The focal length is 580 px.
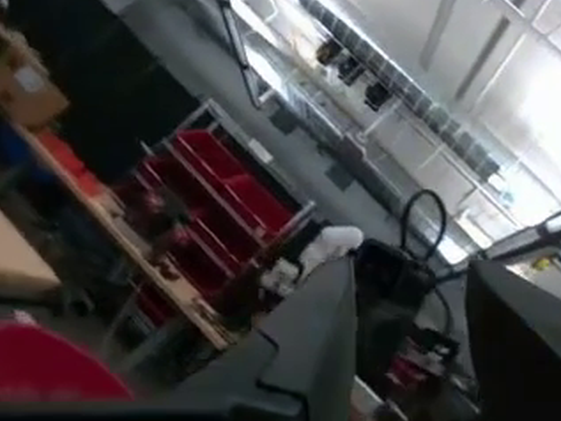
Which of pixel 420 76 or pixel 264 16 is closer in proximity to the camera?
pixel 420 76

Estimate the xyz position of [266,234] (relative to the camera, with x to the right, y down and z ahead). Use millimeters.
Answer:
(-85, 162, 4036)

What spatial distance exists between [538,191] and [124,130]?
121.03 inches

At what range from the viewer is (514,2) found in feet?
8.712

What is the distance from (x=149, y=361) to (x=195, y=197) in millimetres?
1193

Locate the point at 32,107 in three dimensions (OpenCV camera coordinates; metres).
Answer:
(-1.176, -0.503, 2.939)

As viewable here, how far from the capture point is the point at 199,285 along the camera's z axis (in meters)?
3.775

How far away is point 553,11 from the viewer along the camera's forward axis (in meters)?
2.476

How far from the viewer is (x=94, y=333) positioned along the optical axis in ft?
11.678

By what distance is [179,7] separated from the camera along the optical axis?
16.844 ft

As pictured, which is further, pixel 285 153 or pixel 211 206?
pixel 285 153

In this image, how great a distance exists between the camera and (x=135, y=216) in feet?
10.681

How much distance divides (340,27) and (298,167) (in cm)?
133.2

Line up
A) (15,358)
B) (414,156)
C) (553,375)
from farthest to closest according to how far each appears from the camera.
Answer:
(414,156)
(15,358)
(553,375)

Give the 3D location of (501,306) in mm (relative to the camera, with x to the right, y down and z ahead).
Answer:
(33, 15, 83)

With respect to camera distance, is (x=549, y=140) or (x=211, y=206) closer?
(x=549, y=140)

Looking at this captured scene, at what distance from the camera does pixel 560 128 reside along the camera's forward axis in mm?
3061

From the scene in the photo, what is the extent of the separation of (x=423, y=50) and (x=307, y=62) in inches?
49.03

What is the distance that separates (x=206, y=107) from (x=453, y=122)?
2032 millimetres

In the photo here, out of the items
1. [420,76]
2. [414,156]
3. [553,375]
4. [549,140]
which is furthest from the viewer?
[414,156]

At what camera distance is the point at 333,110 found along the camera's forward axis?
4.781 m

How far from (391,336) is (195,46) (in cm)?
488.1

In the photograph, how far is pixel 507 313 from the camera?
81mm
